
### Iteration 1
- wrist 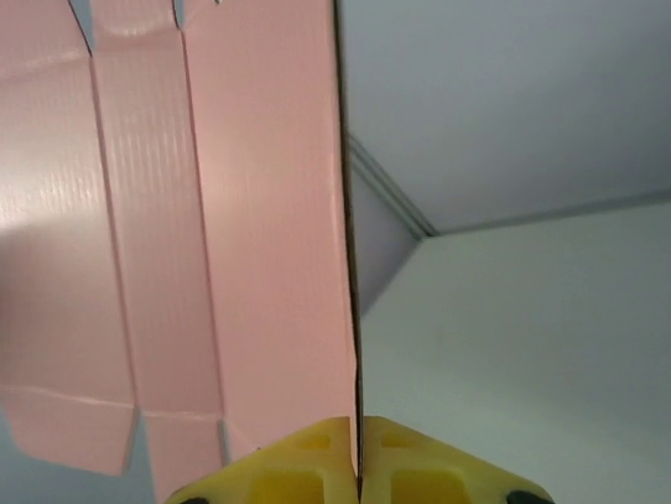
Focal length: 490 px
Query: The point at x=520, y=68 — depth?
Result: 20.0 inches

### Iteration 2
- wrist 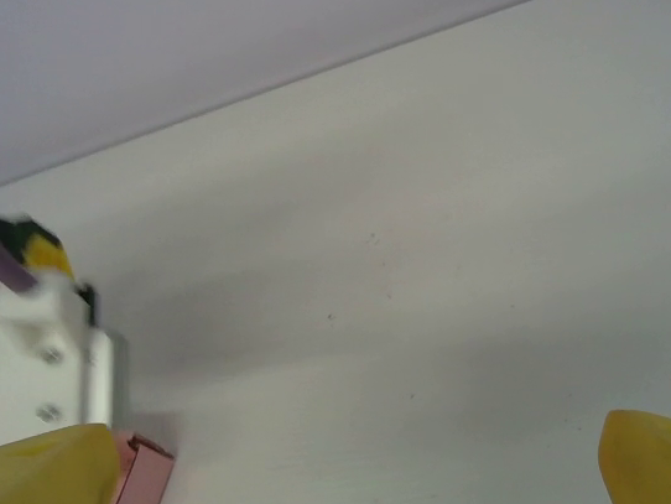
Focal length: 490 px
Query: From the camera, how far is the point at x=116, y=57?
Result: 21.3 inches

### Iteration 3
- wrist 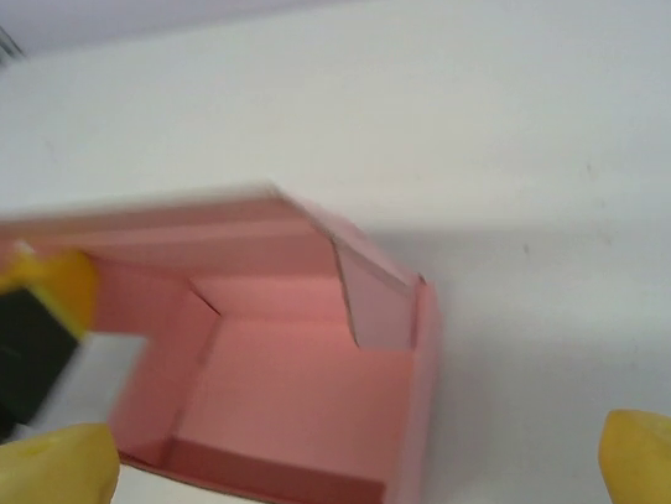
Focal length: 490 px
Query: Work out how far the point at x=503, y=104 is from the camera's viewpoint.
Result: 14.0 inches
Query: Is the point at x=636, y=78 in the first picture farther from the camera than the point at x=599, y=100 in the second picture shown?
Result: yes
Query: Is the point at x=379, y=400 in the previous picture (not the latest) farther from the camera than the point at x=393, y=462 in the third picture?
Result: yes
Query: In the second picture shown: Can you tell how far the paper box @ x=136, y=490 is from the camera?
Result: 11.1 inches
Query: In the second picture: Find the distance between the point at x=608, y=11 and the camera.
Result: 17.0 inches
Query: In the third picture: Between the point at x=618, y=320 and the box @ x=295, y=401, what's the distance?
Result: 6.9 inches
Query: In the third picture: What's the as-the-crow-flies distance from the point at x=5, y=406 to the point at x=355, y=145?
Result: 11.2 inches
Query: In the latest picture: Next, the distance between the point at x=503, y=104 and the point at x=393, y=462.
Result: 10.4 inches
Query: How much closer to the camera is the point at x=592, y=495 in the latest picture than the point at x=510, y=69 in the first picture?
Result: 12.4 inches
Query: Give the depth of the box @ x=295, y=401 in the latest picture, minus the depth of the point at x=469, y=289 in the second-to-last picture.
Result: -1.7 inches
